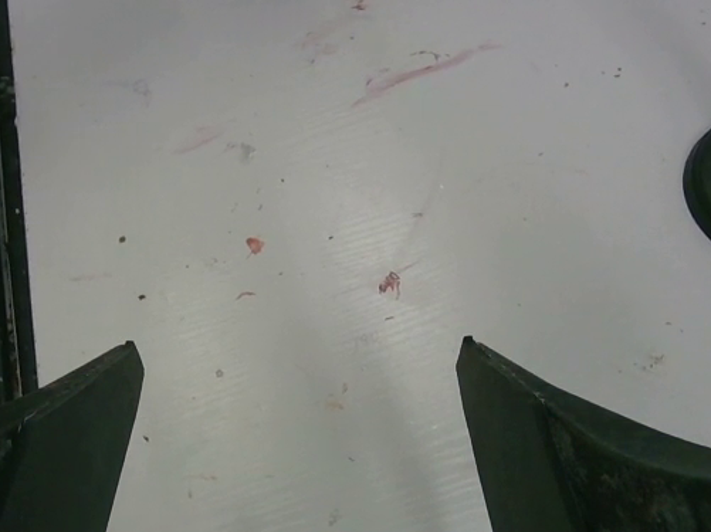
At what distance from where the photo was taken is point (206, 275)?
0.358 m

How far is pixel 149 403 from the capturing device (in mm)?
329

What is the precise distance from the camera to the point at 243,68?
42.2 cm

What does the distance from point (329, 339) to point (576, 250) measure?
0.518 feet

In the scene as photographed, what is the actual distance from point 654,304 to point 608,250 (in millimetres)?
40

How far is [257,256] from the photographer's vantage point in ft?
1.182

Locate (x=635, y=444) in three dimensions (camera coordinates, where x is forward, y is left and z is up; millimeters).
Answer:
(80, -40, -25)

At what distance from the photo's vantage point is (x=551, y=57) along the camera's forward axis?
0.399 metres

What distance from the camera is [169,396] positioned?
329 mm

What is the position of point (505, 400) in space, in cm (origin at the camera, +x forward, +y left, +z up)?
(11.3, -3.0, -2.7)

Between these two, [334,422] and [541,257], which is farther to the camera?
[541,257]

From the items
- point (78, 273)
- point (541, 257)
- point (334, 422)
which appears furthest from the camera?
point (78, 273)

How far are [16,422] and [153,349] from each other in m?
0.265

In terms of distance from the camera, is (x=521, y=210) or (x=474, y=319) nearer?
(x=474, y=319)

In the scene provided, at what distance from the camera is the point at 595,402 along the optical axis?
0.308m

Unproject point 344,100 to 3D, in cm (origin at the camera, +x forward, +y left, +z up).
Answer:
(40.1, 0.9, 11.8)

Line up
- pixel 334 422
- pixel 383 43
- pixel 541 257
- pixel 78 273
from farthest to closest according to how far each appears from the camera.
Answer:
pixel 383 43, pixel 78 273, pixel 541 257, pixel 334 422

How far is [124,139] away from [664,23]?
1.289 ft

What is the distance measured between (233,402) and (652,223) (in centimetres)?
27.3

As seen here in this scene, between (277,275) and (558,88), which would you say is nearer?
(277,275)

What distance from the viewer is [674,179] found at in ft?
1.162

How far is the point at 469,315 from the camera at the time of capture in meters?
0.333

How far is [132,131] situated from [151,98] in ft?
0.101
